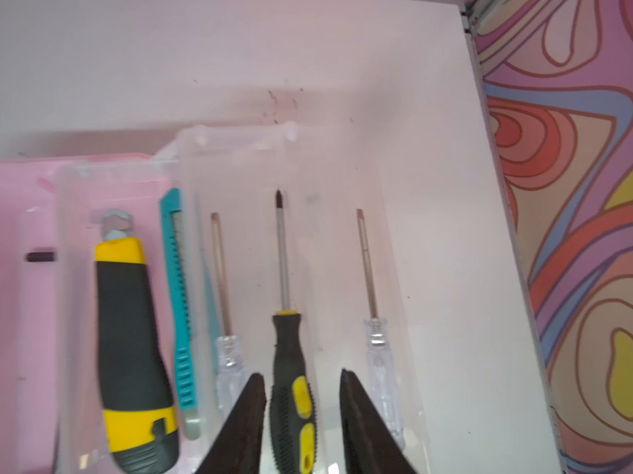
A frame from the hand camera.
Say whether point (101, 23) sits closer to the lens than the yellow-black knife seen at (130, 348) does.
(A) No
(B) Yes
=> (A)
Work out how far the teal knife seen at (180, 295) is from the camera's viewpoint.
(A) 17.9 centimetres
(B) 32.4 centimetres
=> (A)
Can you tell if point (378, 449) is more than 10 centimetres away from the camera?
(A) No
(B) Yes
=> (A)
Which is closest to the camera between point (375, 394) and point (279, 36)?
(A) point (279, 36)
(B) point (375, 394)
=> (B)
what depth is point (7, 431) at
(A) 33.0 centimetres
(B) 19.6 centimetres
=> (B)
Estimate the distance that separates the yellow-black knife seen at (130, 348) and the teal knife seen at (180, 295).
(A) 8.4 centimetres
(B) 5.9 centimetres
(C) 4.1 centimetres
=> (C)
